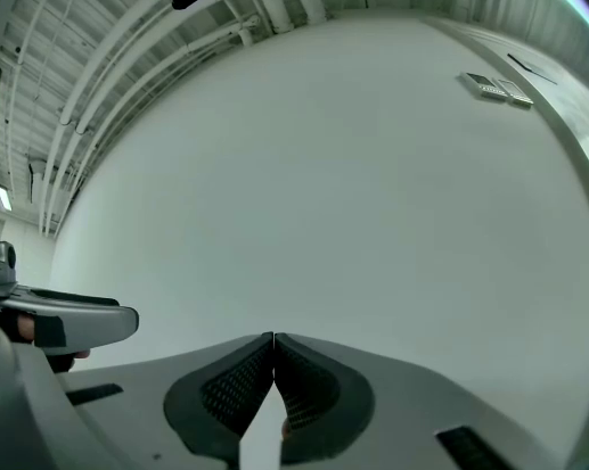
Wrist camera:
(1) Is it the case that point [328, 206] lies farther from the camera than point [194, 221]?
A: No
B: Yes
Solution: A
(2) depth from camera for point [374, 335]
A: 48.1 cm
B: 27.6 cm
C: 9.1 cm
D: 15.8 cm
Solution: D
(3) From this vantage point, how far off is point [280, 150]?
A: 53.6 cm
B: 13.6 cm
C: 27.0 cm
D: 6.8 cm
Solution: C
